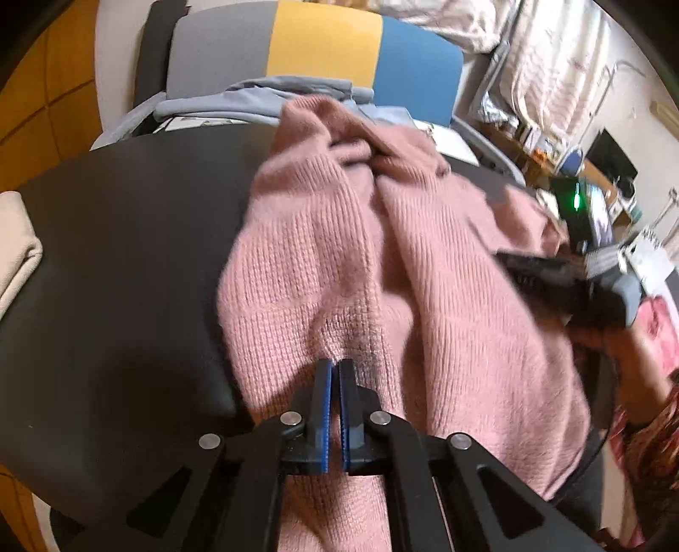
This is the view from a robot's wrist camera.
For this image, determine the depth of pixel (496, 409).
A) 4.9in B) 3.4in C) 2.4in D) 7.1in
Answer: A)
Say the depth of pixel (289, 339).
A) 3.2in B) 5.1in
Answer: B)
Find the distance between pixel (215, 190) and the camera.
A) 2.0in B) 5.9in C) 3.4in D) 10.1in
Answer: D)
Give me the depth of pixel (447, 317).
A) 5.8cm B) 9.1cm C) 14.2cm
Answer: C)
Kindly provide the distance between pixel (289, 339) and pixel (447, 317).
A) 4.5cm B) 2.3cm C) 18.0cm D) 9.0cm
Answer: D)
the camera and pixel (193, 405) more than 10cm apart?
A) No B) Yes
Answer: B)
